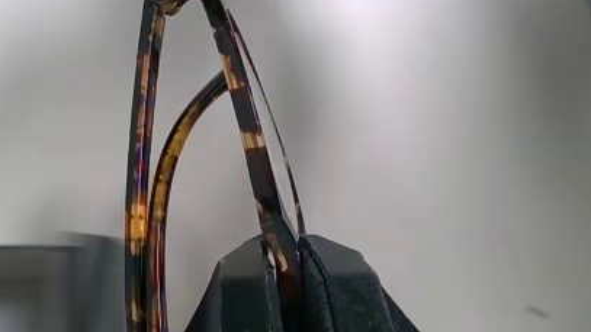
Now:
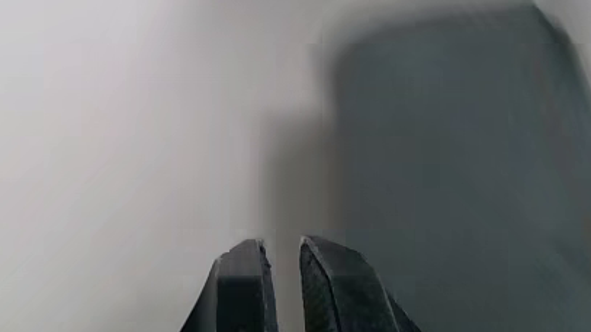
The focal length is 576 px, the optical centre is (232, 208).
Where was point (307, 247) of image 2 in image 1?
on the gripper
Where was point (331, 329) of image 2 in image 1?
on the gripper
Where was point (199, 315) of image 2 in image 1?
on the gripper
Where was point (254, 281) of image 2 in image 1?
on the gripper
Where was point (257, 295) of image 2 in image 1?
on the gripper
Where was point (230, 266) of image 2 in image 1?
on the gripper
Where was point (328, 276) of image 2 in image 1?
on the gripper
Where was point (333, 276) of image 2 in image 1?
on the gripper
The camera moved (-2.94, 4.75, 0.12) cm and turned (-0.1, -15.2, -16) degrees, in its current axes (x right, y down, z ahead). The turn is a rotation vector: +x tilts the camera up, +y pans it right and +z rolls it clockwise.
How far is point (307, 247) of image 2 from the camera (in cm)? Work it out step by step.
Same point in image 1: it moves with the camera, so can't triangulate
Estimated depth ≈ 9.0 cm
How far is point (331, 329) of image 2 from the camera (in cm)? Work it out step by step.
Same point in image 1: it moves with the camera, so can't triangulate
Estimated depth ≈ 7.0 cm
